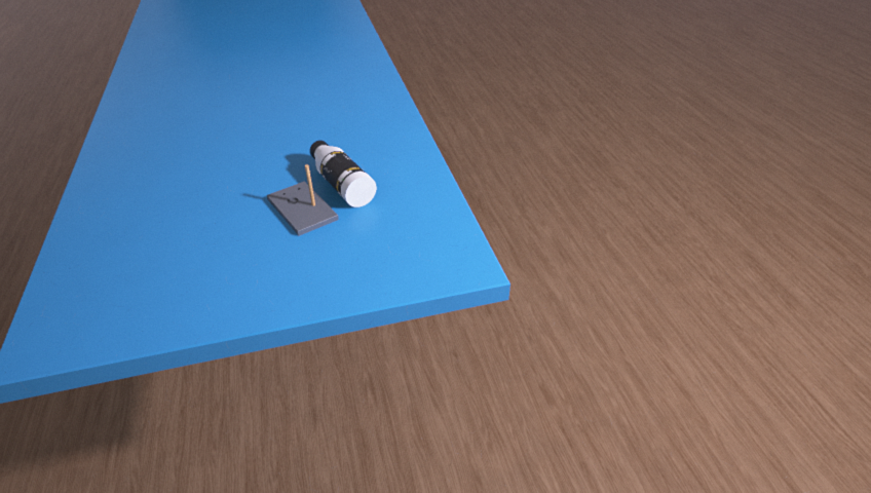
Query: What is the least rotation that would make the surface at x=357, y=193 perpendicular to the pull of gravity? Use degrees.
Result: About 90°
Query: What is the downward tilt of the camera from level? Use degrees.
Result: About 41°
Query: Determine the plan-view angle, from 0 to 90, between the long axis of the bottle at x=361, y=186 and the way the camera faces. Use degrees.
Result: About 34°
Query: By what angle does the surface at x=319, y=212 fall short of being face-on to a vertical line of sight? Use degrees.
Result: About 0°
